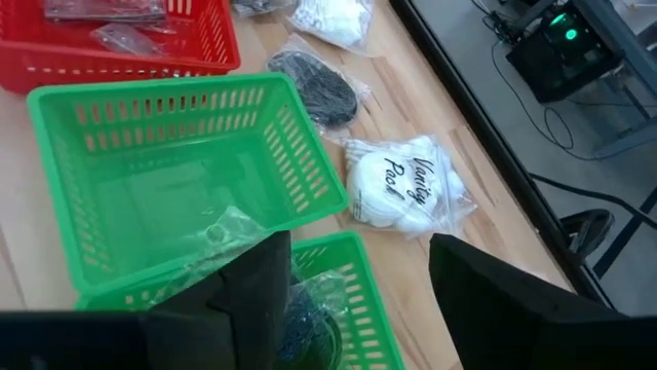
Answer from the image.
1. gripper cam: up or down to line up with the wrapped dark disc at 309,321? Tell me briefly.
Needs to go down.
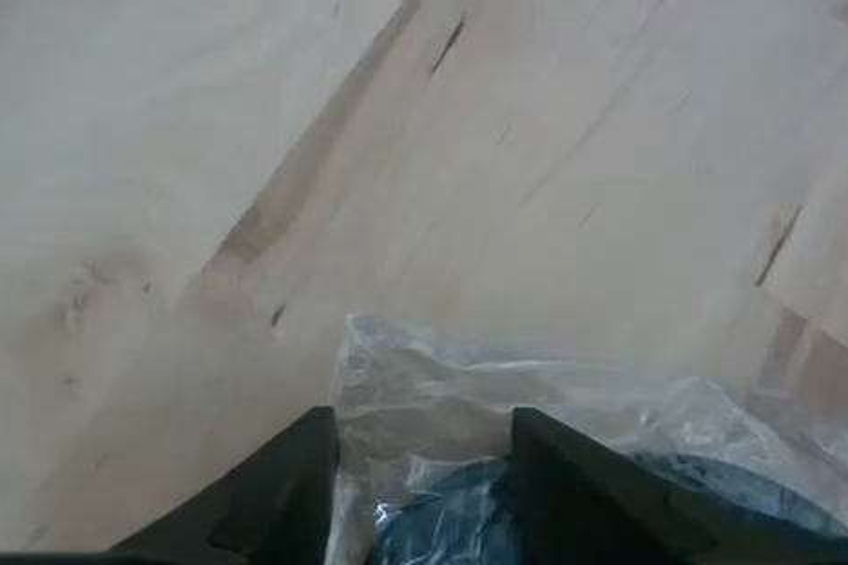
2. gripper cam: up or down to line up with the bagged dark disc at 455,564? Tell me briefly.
Needs to go down.
